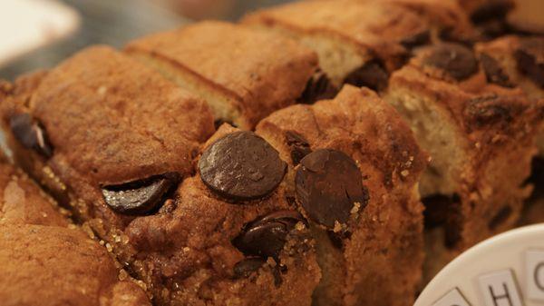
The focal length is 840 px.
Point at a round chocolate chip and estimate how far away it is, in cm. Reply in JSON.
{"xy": [241, 167], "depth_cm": 16.8}
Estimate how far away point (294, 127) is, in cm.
17.9
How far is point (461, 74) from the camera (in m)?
0.20
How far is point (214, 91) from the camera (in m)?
0.19
